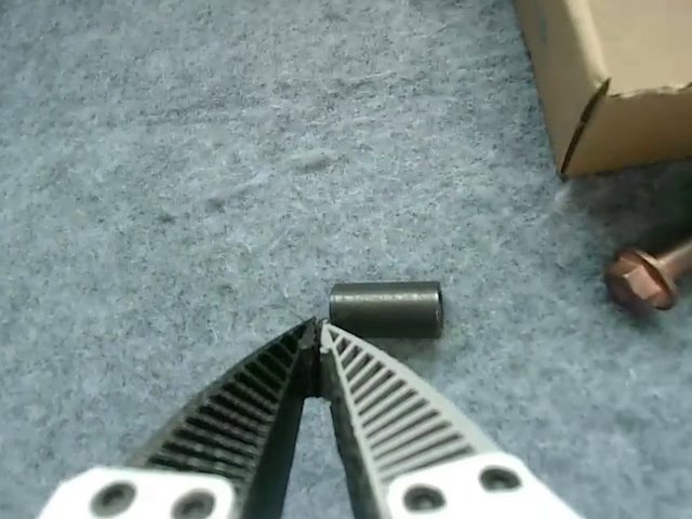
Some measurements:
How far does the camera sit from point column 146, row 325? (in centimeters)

18.7

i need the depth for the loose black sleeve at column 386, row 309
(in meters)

0.147

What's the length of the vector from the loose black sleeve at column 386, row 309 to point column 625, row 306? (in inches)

2.7

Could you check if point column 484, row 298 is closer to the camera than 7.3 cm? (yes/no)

no

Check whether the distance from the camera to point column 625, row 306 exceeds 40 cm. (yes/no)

no

